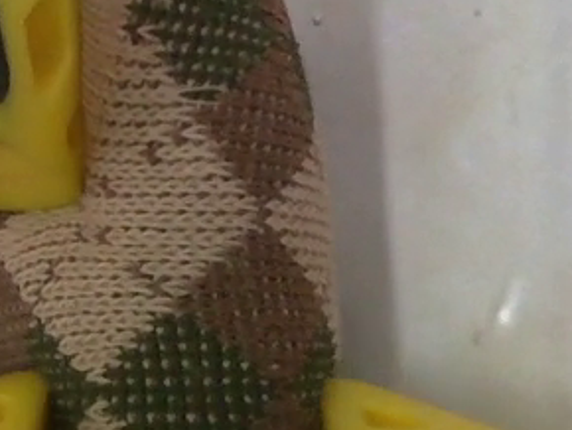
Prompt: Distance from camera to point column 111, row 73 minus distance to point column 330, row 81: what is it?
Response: -0.035 meters

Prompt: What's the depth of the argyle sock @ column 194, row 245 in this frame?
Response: 0.083 meters

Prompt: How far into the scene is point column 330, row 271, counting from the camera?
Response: 0.092 meters

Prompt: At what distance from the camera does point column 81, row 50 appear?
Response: 0.077 meters

